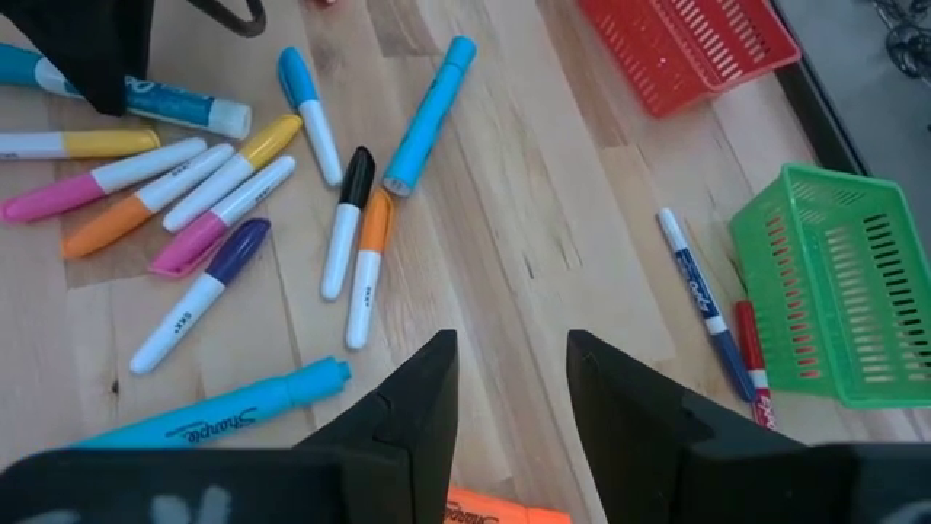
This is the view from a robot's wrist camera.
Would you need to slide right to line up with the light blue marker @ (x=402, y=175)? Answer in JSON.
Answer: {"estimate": false}
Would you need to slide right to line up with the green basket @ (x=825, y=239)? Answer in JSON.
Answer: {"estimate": true}
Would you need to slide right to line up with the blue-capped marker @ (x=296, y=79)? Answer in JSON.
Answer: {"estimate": false}
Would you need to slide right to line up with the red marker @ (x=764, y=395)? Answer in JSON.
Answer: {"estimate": true}
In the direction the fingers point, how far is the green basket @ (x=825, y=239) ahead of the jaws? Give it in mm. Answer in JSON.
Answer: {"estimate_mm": 258}
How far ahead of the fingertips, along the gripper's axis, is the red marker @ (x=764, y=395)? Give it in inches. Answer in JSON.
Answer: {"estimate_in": 6.2}
